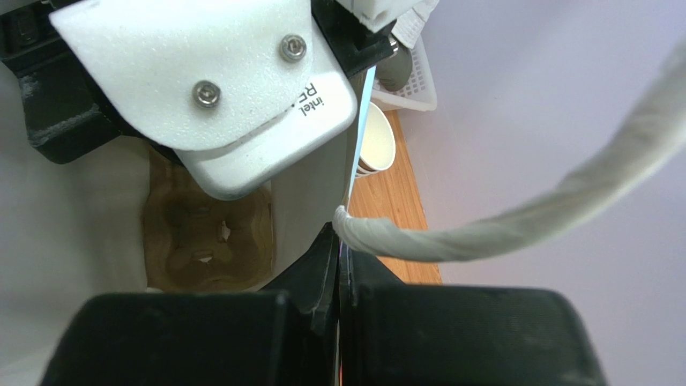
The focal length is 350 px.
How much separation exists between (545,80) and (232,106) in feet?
2.080

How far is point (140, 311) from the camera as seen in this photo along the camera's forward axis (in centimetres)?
3.3

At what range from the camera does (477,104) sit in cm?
63.9

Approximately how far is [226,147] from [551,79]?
0.636 metres

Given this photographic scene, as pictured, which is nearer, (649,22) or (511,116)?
(649,22)

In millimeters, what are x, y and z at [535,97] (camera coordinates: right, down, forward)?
(330, -158, 574)

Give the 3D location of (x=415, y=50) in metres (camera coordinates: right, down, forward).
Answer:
(0.149, -0.276, 0.671)

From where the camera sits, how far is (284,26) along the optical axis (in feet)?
0.225

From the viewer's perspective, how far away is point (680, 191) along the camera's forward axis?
0.461 meters

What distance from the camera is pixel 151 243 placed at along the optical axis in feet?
0.966

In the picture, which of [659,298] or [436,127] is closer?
[659,298]

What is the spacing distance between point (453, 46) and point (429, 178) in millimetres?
259

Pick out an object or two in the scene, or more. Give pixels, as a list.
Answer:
- twisted white handle [483,234]

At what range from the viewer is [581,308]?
54.8cm

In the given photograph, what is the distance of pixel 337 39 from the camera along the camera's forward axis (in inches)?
3.02

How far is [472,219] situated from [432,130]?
194 mm

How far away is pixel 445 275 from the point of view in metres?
0.713

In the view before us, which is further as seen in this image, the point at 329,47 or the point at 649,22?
the point at 649,22
